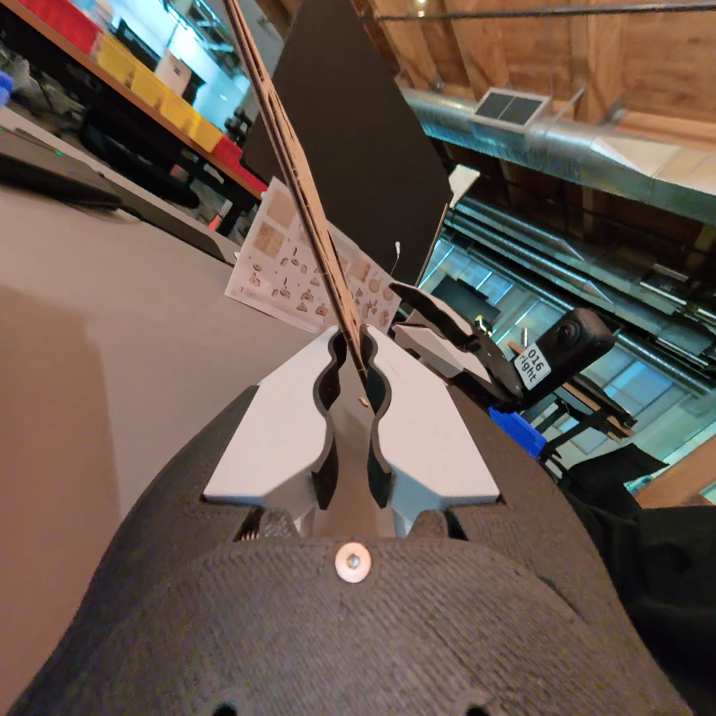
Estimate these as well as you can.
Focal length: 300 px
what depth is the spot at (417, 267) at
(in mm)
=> That's 697 mm.
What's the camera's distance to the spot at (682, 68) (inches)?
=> It's roughly 90.1 in from the lens.
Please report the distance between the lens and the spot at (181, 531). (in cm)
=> Looks like 5.8 cm.
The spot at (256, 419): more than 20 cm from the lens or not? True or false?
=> false
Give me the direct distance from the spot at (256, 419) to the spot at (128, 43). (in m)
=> About 2.565 m apart.
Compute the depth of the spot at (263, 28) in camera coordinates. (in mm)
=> The depth is 4610 mm.
